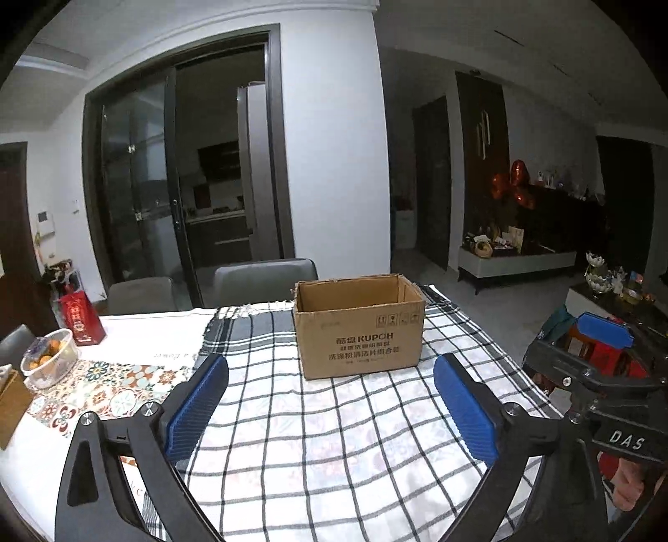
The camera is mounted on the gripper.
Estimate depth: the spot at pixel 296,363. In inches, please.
About 20.8 inches
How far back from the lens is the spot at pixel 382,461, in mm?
About 301 millimeters
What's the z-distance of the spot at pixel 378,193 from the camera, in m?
About 1.445 meters
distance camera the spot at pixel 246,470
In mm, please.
About 291 millimeters
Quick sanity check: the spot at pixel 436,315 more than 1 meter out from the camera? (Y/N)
N
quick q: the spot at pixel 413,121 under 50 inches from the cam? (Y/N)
N
